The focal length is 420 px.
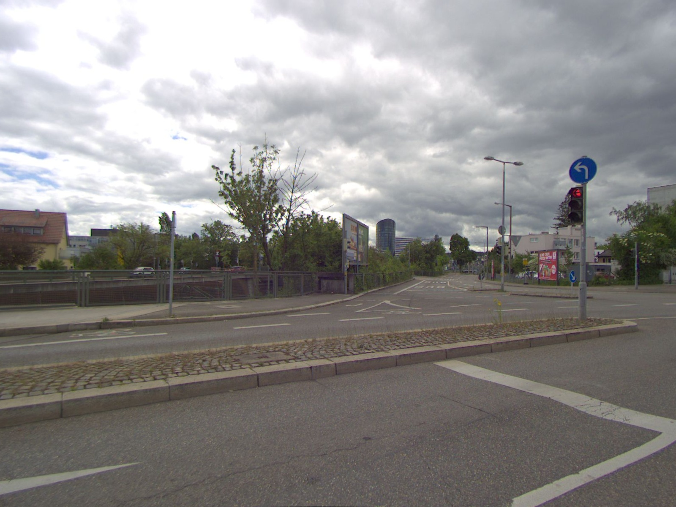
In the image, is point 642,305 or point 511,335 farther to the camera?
point 642,305

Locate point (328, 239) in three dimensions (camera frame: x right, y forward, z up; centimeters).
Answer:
(-59, 2447, 78)

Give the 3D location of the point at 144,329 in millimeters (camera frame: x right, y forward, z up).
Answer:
(-4418, 9318, -1666)

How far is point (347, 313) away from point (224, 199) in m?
8.36

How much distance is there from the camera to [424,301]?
660 inches

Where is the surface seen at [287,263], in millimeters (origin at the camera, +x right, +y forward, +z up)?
(-2633, 21681, -483)

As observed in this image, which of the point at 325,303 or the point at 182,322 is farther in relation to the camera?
the point at 325,303

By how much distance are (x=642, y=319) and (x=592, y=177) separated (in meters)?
3.99

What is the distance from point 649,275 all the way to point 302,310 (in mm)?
34361

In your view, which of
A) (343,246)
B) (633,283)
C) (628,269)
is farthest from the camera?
(628,269)

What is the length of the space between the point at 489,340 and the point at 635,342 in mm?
2939

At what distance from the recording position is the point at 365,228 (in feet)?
104

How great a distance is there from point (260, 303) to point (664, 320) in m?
11.5

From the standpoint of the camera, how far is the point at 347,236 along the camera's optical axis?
2546cm

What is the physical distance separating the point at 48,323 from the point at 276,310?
20.0ft

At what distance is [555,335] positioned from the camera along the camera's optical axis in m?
8.23

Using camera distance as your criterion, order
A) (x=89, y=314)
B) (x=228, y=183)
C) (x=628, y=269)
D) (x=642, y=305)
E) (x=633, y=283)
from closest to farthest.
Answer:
1. (x=89, y=314)
2. (x=642, y=305)
3. (x=228, y=183)
4. (x=633, y=283)
5. (x=628, y=269)

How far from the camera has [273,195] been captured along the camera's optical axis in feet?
60.1

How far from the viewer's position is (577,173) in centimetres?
1009

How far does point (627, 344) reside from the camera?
7.68m

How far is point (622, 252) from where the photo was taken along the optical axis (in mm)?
35190

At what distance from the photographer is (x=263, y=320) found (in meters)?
10.9

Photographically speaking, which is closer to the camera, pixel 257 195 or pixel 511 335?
pixel 511 335
